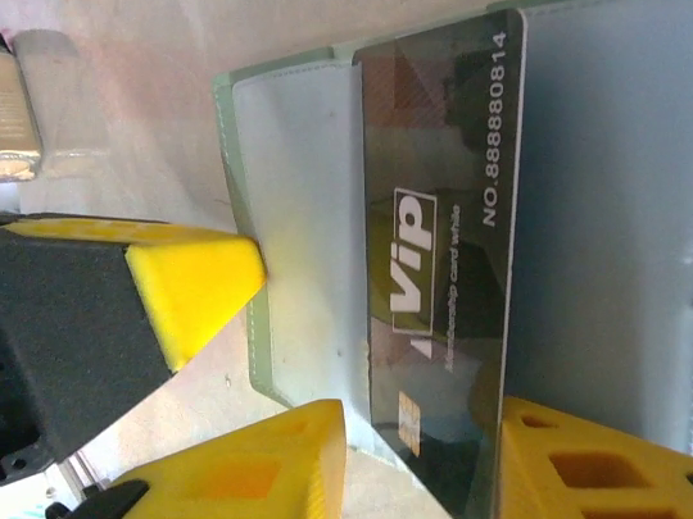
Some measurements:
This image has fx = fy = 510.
Homework: in the wrist camera image, how far above or below the gripper axis is the dark credit card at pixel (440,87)? Roughly is fine.
Answer:
6 cm up
Looking down from my wrist, is the small bottle off to my left? Return a boolean.
Answer:
true
After a 20 cm push forward along its pointing axis, is the end effector still shy of the small bottle? Return a boolean.
Answer:
true
